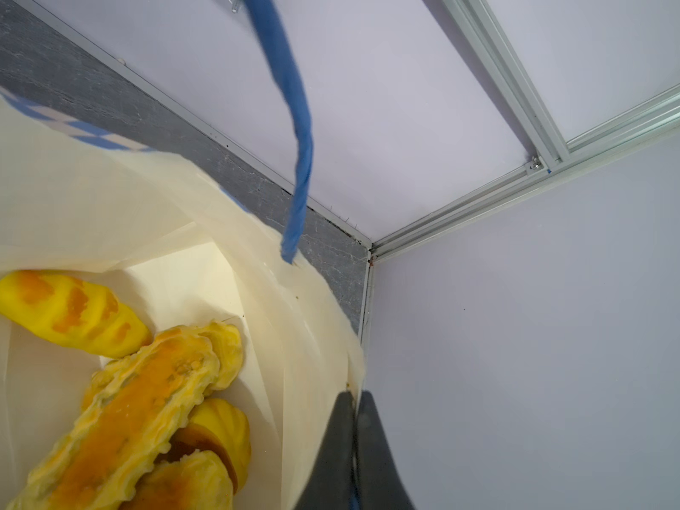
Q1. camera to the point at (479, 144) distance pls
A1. 45.5cm

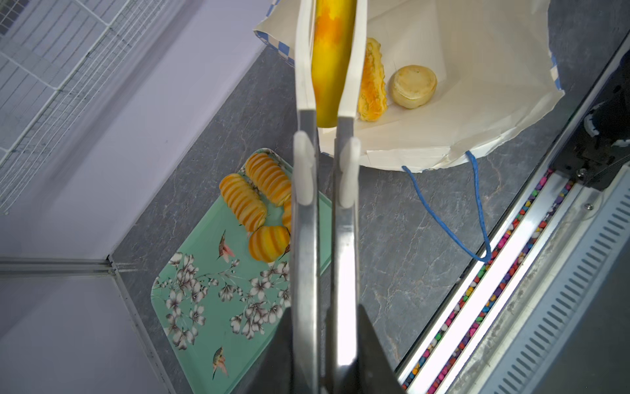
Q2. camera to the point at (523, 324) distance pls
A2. 32.3cm

